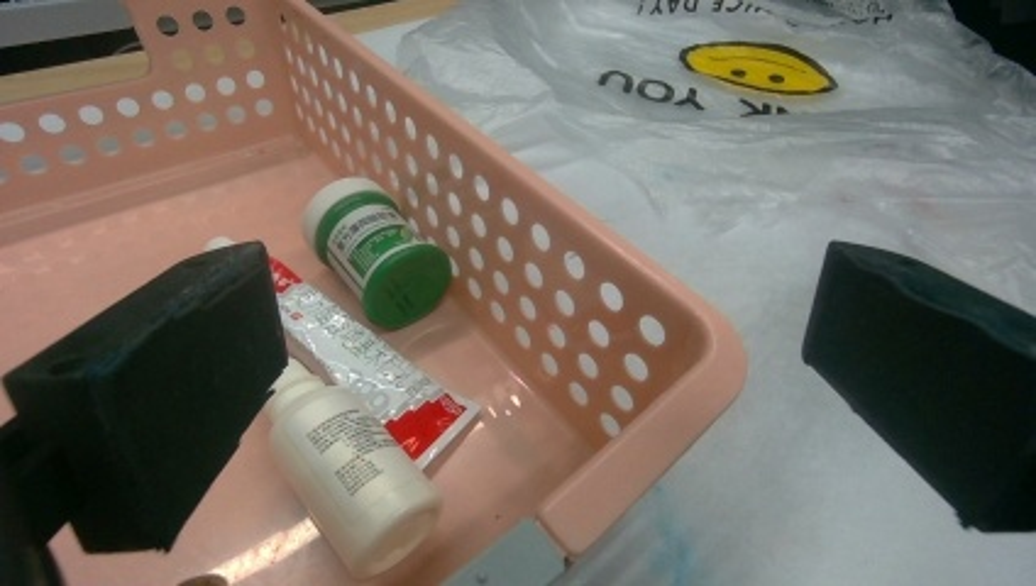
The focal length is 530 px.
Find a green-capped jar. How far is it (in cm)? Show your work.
Location: (379, 252)
Endpoints: (325, 186), (427, 311)
Apparent size = √((427 − 325)² + (311 − 186)²) = 161 px
Physical size ≈ 6.5 cm
Distance from the camera = focal length × physical size / apparent size = 530 × 6.5 / 161 = 21.4 cm
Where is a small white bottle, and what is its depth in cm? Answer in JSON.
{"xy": [348, 472], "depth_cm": 14.8}
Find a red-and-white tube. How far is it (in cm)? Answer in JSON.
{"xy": [370, 367], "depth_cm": 19.2}
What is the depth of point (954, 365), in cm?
6.3
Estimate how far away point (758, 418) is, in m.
0.20
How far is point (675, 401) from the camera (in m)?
0.11
